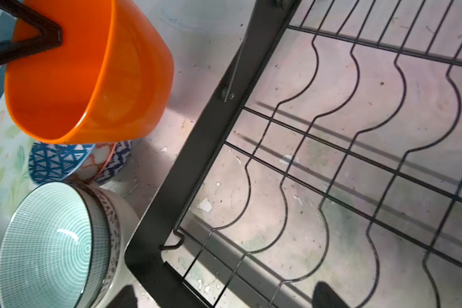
How close are the fingertips to the orange bowl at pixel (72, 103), distance-wise?

19.5 centimeters

Before grasping the dish rack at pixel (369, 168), does the gripper need to go left?

Nope

Determine if the end effector, advanced 7 centimeters along its pointing direction, would still be short of the dish rack.

Yep

